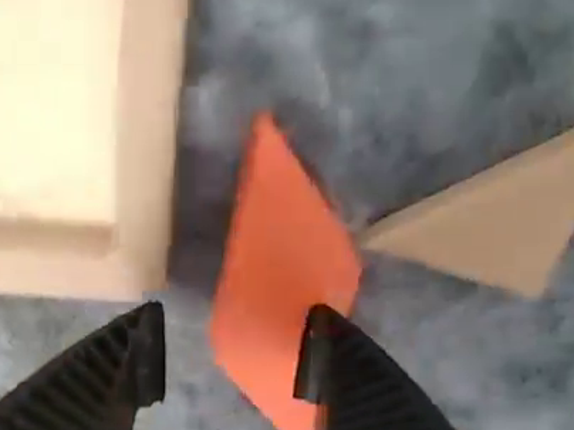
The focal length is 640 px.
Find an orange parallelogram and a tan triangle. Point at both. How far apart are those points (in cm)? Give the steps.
Orange parallelogram: at (283, 266), depth ≈ 12.0 cm
Tan triangle: at (505, 223), depth ≈ 11.3 cm
Gap in the image plane ≈ 3.9 cm
Depth gap = 12.0 - 11.3 = 0.7 cm
Straight-line distance = sqrt(gap in the image plane^2 + depth gap^2) = sqrt(3.9^2 + 0.7^2) = 4.0 cm
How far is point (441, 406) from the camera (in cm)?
14.1
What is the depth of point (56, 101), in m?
0.110
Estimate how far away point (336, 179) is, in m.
0.119
